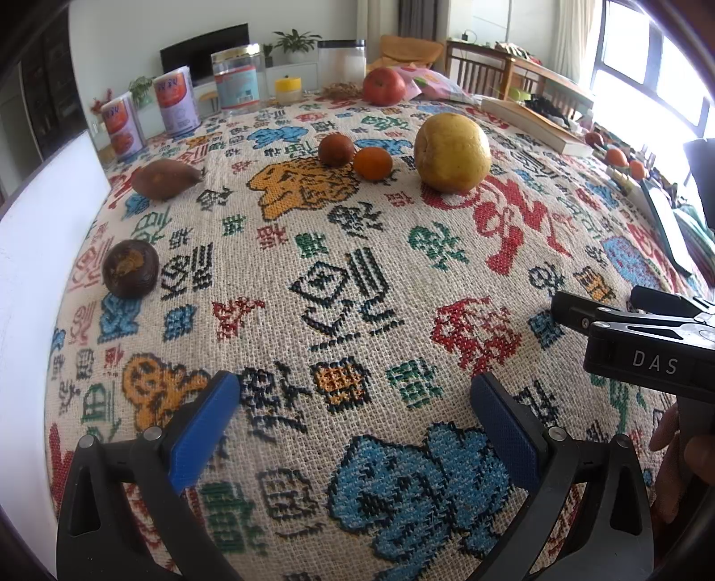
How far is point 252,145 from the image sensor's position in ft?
0.869

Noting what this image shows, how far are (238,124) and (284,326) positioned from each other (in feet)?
1.185

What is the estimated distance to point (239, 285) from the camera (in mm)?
143

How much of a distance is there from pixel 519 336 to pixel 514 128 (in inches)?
16.73

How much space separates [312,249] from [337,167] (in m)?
0.105

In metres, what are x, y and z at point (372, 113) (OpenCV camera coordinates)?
(0.026, -0.260, 0.331)

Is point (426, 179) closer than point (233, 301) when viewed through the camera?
No

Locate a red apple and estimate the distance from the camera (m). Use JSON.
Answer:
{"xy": [384, 86], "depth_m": 0.324}

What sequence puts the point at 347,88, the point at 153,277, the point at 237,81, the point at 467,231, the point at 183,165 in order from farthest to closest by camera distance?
the point at 347,88, the point at 237,81, the point at 183,165, the point at 467,231, the point at 153,277

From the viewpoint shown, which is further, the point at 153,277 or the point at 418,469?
the point at 153,277

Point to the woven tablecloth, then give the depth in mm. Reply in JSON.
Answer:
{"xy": [339, 285], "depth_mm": 143}

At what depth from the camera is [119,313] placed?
131mm

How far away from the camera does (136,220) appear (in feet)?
0.628

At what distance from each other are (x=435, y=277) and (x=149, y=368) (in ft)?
0.531

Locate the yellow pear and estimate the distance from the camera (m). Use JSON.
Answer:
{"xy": [452, 152], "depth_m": 0.157}

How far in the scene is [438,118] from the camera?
6.28 inches

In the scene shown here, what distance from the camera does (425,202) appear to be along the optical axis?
0.623 ft

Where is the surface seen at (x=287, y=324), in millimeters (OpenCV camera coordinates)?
(-31, 14, 128)

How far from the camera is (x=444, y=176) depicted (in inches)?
6.72

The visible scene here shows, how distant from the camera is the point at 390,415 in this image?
0.103 meters
